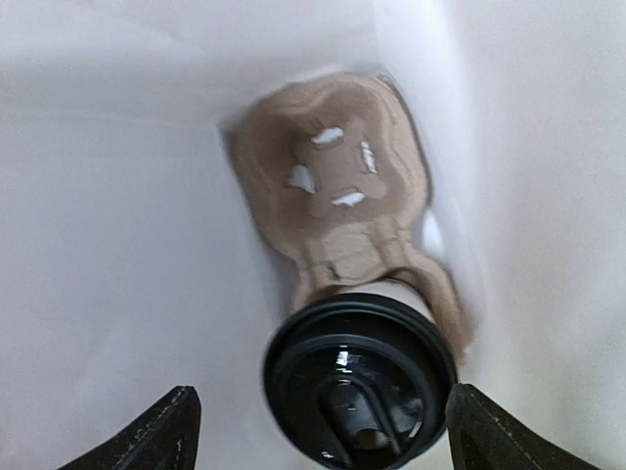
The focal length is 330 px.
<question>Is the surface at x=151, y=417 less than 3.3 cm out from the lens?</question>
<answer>No.</answer>
